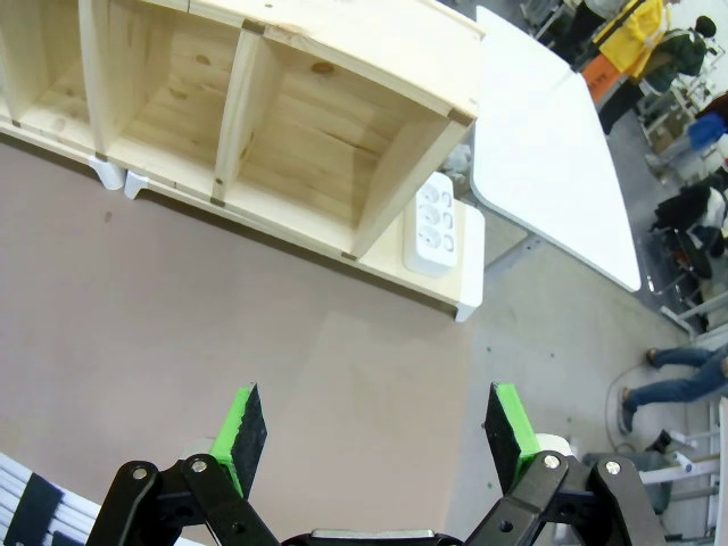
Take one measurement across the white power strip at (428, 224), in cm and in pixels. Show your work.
Actual size ≈ 7.7 cm
Edge pixels: (405, 224), (454, 224)
Size in the image = 454 - 405 = 49 px
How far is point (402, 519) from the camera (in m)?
0.489
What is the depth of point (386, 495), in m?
0.496
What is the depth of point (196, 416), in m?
0.449
